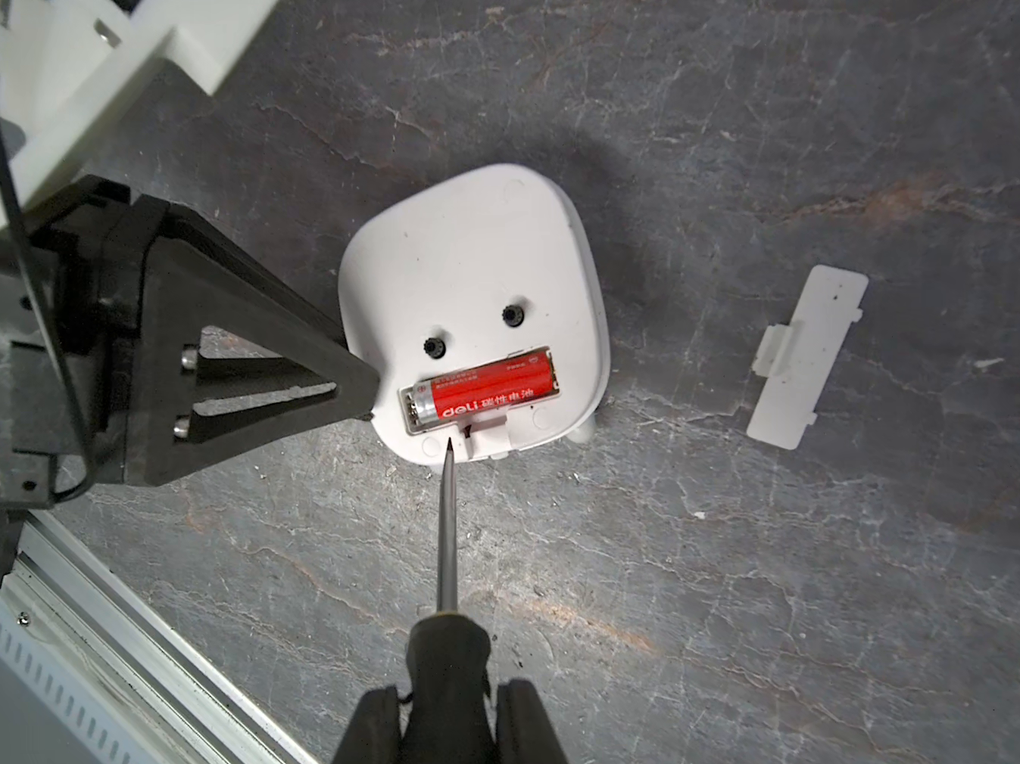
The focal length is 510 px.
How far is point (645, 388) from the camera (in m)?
0.196
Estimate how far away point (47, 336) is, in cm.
11.2
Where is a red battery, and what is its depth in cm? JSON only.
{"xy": [519, 380], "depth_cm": 17.4}
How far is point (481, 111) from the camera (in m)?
0.202
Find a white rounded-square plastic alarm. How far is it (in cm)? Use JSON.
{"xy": [469, 275], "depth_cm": 17.5}
